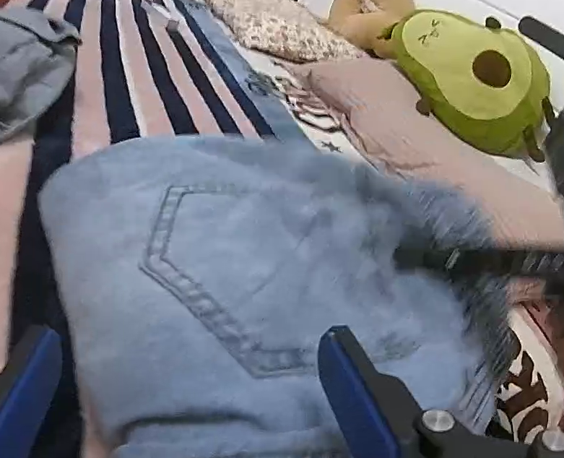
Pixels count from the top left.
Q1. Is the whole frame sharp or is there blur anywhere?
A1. There is noticeable motion blur, especially on the right side around the dark gripper part.

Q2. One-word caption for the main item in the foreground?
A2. Denim

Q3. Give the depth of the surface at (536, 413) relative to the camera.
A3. 356 millimeters

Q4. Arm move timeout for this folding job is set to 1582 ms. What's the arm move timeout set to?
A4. The arm move timeout is 1582 ms.

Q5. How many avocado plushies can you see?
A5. There is one avocado plush.

